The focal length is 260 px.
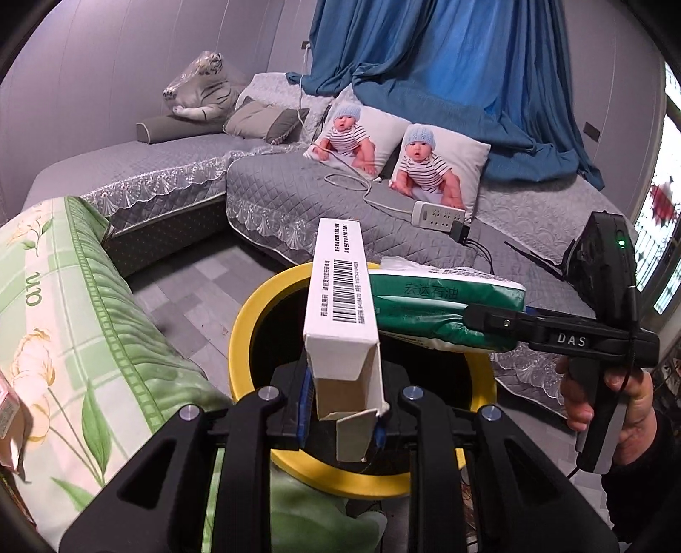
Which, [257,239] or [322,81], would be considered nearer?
[257,239]

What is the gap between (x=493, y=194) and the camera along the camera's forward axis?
1.042 metres

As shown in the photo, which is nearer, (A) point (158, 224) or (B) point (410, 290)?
(B) point (410, 290)

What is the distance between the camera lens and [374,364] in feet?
0.273

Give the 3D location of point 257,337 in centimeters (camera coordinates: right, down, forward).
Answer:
(-8.0, 5.8, 23.6)

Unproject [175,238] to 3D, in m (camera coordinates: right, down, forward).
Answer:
(-0.702, -0.163, 0.940)

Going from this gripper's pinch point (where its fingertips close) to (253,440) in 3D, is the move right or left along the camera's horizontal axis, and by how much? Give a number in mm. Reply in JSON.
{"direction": "left", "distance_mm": 22}

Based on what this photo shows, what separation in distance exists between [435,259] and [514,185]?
28.82 inches

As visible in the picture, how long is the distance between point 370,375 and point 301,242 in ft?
2.674

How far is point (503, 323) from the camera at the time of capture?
151mm

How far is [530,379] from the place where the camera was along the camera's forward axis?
632mm

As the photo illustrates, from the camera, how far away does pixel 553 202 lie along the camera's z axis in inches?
35.07

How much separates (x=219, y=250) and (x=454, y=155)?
1.158 metres

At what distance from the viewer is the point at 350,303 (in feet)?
0.307

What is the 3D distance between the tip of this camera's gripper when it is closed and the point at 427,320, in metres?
0.075

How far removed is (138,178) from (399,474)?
1.049 meters

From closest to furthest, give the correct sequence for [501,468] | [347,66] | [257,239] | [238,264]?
[501,468] → [257,239] → [238,264] → [347,66]

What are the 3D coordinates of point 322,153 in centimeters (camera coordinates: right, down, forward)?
(-8.8, -57.9, 113.5)

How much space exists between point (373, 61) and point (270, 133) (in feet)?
2.755

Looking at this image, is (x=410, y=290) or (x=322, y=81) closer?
(x=410, y=290)

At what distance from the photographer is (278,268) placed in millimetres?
1165

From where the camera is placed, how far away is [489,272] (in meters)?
0.676

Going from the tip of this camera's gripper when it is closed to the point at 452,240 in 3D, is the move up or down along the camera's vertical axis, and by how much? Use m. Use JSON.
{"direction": "up", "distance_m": 0.145}

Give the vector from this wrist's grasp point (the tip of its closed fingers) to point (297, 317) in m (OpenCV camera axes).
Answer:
(-0.053, 0.015, 0.185)

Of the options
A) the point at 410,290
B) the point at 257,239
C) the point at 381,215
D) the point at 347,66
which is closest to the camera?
the point at 410,290

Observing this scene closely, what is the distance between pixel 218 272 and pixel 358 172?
75.1cm

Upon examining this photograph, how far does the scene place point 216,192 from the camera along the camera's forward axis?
0.973m
